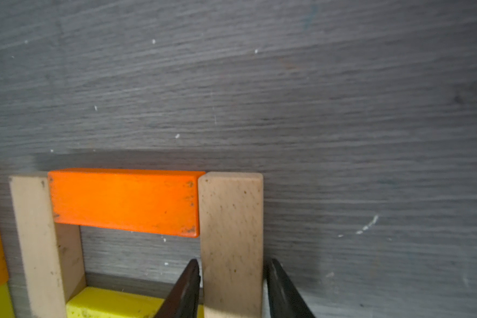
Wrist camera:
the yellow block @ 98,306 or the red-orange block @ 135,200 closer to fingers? red-orange block
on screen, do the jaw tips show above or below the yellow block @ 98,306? above
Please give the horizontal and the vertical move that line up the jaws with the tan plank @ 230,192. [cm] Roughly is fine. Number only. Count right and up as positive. (0, 4)
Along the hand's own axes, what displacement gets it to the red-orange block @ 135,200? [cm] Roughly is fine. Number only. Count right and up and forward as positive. (-5, 3, 1)
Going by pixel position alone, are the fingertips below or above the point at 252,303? above
